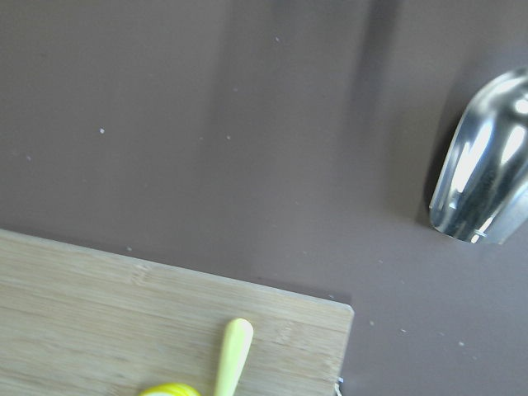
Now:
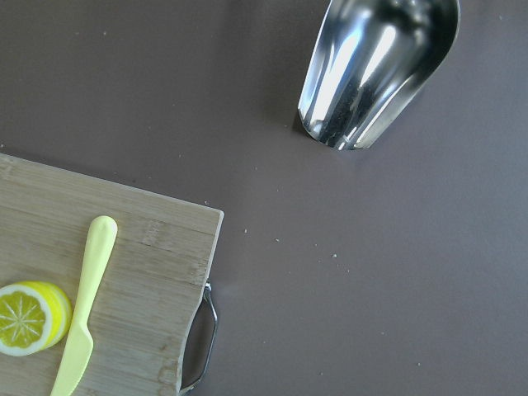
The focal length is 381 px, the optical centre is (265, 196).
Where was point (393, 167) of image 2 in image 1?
[518, 256]
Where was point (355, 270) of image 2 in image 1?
[481, 357]
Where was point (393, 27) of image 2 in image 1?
[521, 127]
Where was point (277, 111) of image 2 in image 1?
[400, 205]
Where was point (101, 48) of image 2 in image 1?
[224, 149]
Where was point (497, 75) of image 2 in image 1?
out of view
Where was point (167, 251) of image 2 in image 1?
[300, 349]
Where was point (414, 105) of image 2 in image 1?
out of view
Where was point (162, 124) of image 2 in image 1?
[286, 221]
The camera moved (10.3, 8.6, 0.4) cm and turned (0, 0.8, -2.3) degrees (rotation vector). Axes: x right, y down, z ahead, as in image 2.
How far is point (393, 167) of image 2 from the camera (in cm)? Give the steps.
In image 1: (518, 256)
Lens distortion: small
Corrected for the turn = (518, 256) rotated by (0, -0.8, 2.3) degrees = (508, 265)
Parallax in x = 508 − 393 = 115 px
Pixels from centre = 508 − 265 = 243 px
Depth = (focal length × move right − pixels from centre × move ahead) / parallax = (381 × 10.3 − 243 × 0.4) / 115 = (3924.3 − 97.2) / 115 = 3827.1 / 115 = 33.3 cm
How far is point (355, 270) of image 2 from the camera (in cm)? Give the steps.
In image 1: (481, 357)
Lens distortion: small
Corrected for the turn = (481, 357) rotated by (0, -0.8, 2.3) degrees = (467, 364)
Parallax in x = 467 − 355 = 112 px
Pixels from centre = 467 − 265 = 202 px
Depth = (focal length × move right − pixels from centre × move ahead) / parallax = (381 × 10.3 − 202 × 0.4) / 112 = (3924.3 − 80.8) / 112 = 3843.5 / 112 = 34.3 cm
